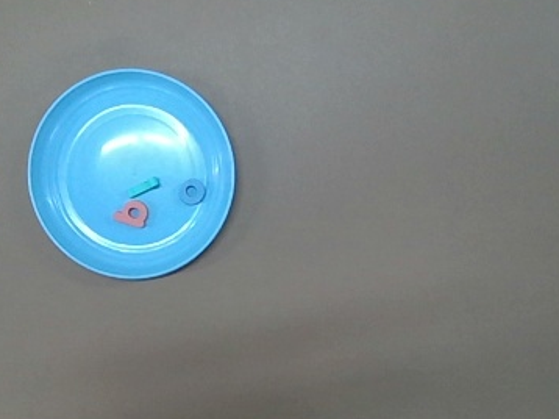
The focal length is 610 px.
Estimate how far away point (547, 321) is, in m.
0.597
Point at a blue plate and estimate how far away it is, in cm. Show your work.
Position in the image: (128, 127)
Edges: (57, 100), (205, 248)
Apparent span = sqrt((205 - 57)**2 + (248 - 100)**2) = 209 px
True span ~ 20.0 cm
Depth = focal length * true span / apparent span = 610 * 20.0 / 209 = 58.4 cm
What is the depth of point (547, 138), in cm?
57.6
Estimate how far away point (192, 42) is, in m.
0.580
